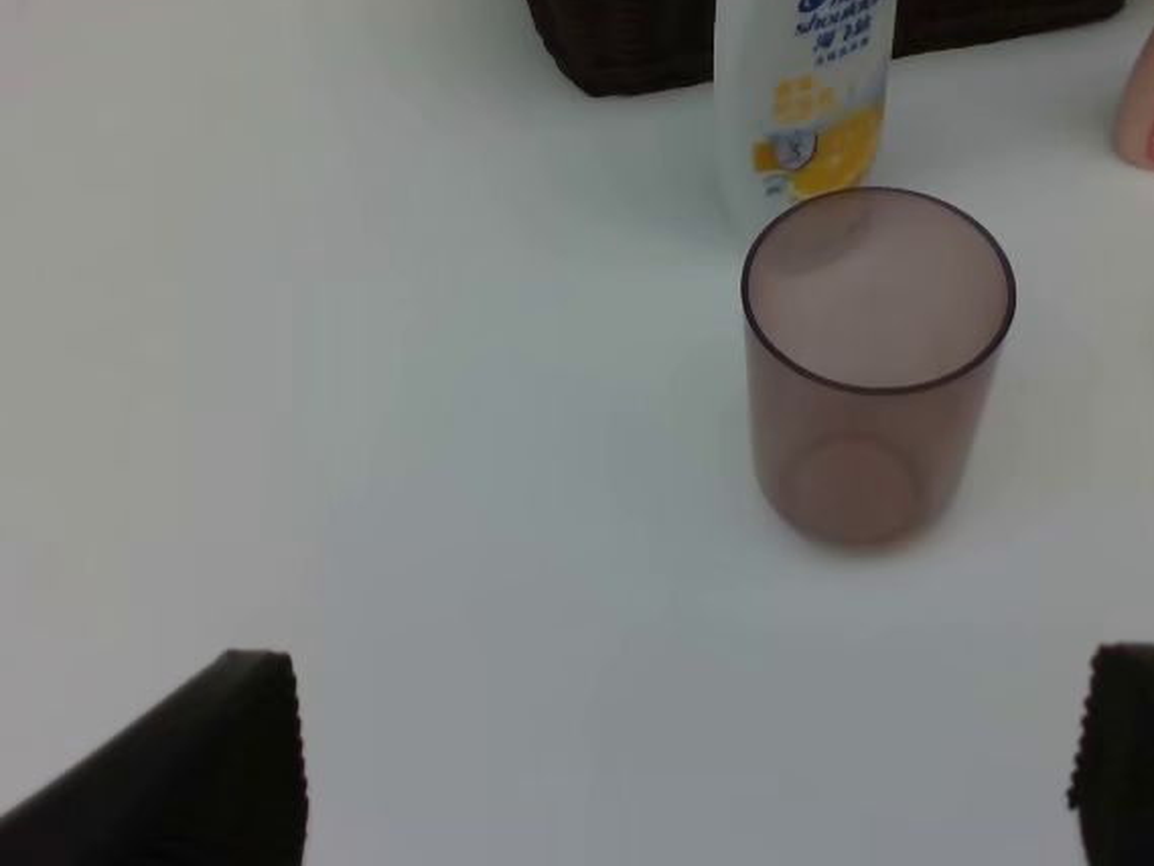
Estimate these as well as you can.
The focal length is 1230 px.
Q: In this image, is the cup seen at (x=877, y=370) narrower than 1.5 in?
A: No
